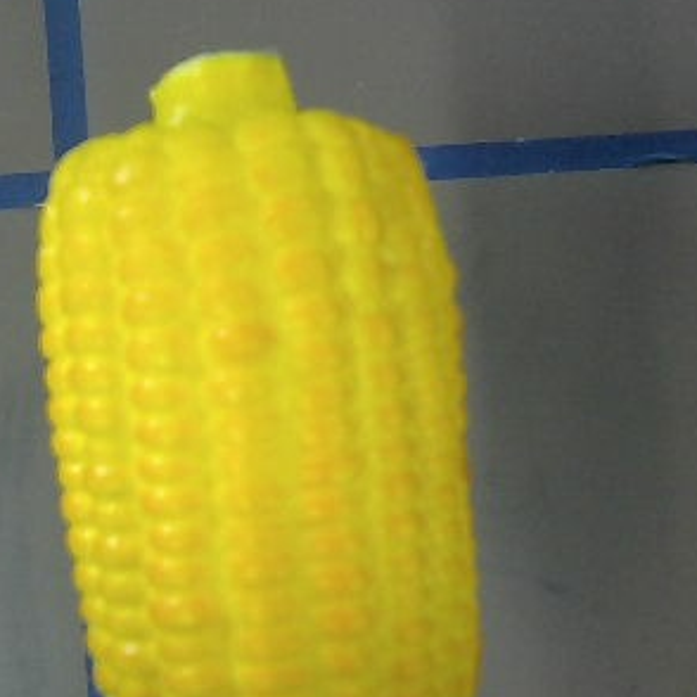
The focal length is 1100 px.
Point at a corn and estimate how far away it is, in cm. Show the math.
Position in the image: (245, 276)
Endpoints: (67, 521), (469, 490)
Size in the image = √((469 - 67)² + (521 - 490)²) = 403 px
Physical size ≈ 4.7 cm
Distance = focal length · physical size / size in the image = 1100 · 4.7 / 403 = 12.8 cm
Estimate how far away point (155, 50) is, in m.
0.310
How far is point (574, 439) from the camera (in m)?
0.312
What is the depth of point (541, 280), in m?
0.312
